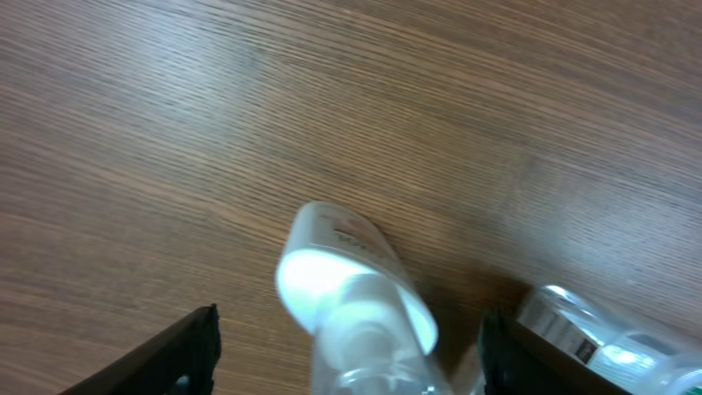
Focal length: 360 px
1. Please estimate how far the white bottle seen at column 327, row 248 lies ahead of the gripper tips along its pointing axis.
1 in
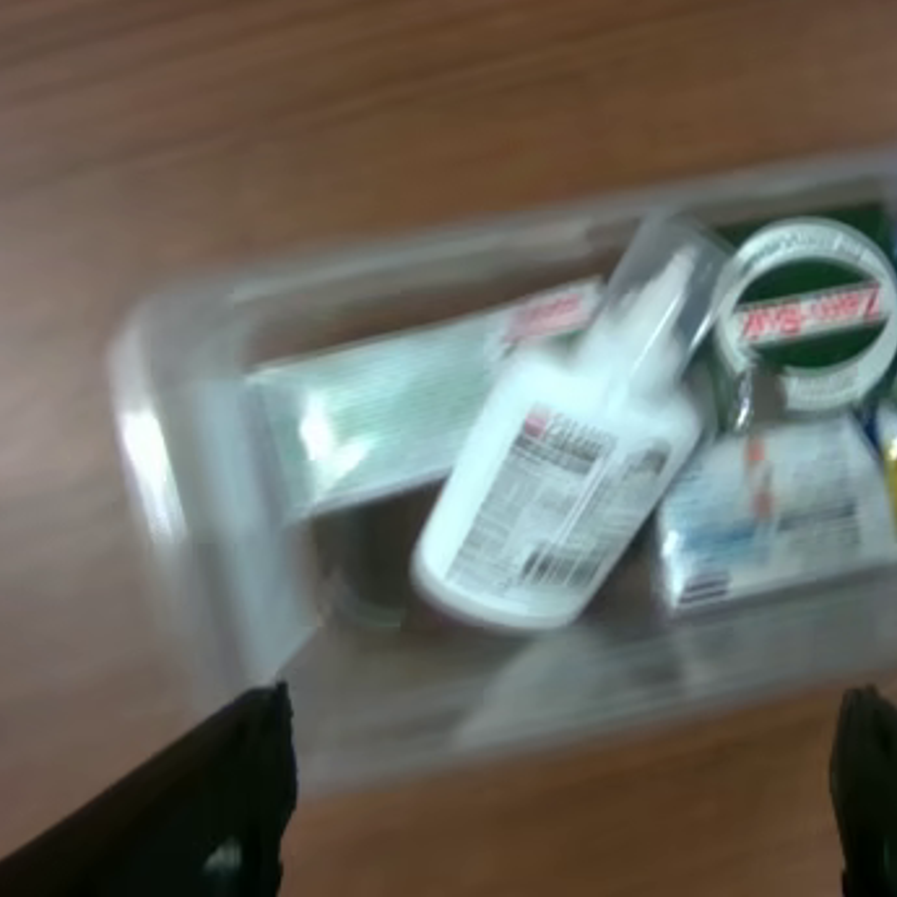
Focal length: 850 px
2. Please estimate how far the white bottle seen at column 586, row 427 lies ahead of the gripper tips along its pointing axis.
7 in
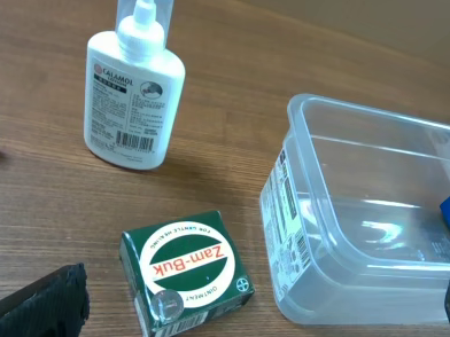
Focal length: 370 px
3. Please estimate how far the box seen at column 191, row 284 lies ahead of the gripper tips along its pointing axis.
3 in
